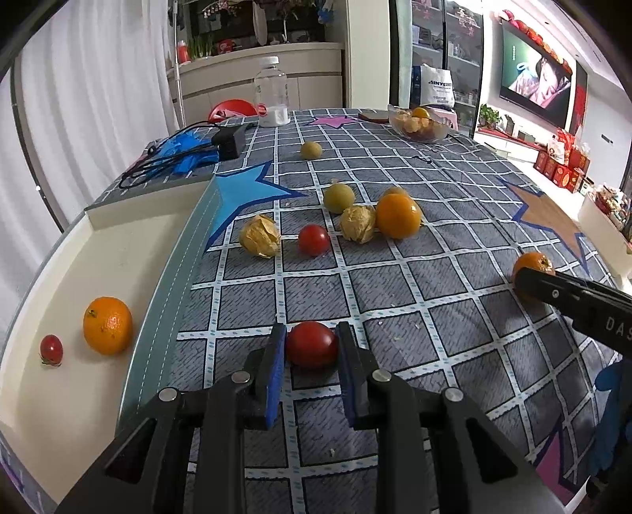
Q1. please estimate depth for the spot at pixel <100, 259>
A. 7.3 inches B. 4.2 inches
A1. A

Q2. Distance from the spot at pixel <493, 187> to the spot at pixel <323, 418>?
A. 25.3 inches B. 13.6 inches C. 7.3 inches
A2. B

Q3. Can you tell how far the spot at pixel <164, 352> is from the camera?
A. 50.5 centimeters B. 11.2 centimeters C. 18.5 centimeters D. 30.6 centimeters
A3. B

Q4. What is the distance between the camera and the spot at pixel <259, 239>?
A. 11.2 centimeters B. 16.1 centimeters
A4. B

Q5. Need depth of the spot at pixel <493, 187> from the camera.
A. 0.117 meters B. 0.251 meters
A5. B

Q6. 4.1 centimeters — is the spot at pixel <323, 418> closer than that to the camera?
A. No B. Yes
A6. A

